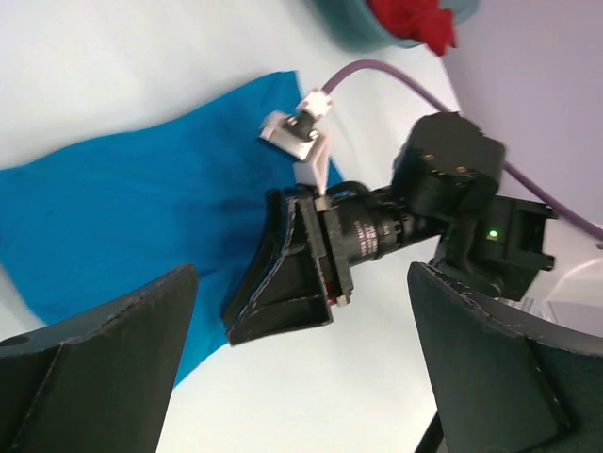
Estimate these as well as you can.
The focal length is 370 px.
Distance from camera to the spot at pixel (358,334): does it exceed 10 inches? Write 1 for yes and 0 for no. 1
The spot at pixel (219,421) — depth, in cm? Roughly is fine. About 30 centimeters
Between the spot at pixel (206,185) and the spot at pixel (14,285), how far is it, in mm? About 149 millimeters
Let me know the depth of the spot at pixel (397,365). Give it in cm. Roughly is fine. About 46 centimeters
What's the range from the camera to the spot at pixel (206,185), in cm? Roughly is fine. About 31 centimeters
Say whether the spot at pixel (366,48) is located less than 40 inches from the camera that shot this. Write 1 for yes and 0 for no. 1
